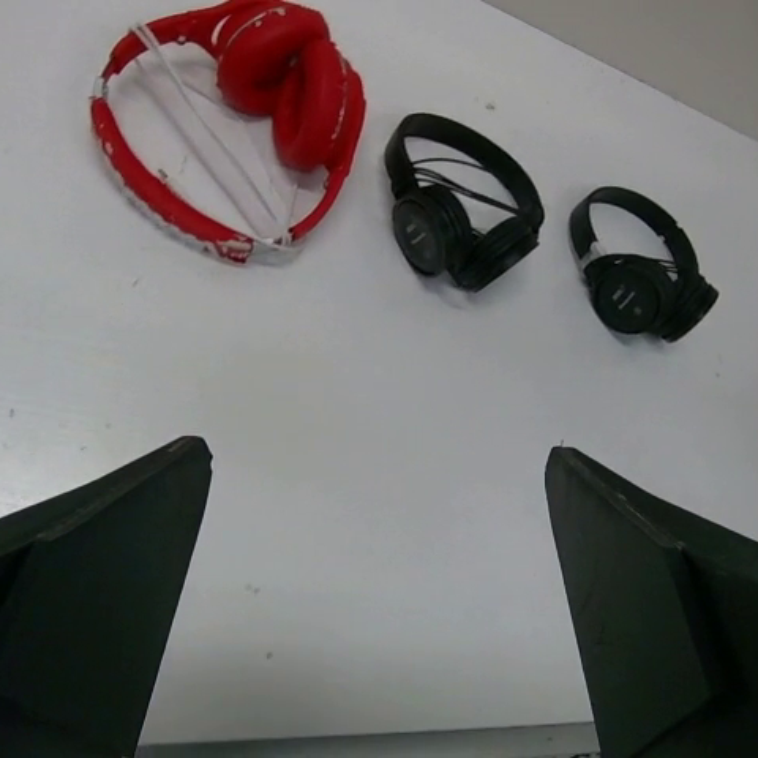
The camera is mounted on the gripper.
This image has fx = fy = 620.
<question>To reach the earcup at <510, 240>, does the black plastic headphones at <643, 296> need to go left or right, judging by the image?
(1) right (2) left</question>
<answer>2</answer>
<question>In this gripper camera view, is the earcup too wide to fit between fingers that open to 1.7 cm?
(1) Yes (2) No</question>
<answer>1</answer>
<question>where is the black plastic headphones at <643, 296> relative to the red headband at <261, 43> in camera left/right, up/down, forward/back terms?
(1) 31 cm left, 16 cm down, 13 cm forward (2) 31 cm left, 16 cm up, 13 cm forward (3) 31 cm right, 16 cm up, 13 cm forward (4) 31 cm right, 16 cm down, 13 cm forward</question>
<answer>4</answer>
<question>The black plastic headphones stays put; if you carried the black headset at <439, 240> there, would you move it right or left across the image?
(1) left (2) right</question>
<answer>2</answer>
<question>Would the black headset be narrow enough for fingers opened to 7.7 cm?
(1) Yes (2) No</question>
<answer>2</answer>
<question>Looking from the red headband in the image, is the black headset up or down?
(1) down (2) up</question>
<answer>1</answer>
<question>On screen, is the earcup positioned down or up compared with the red headband?
(1) up (2) down</question>
<answer>2</answer>
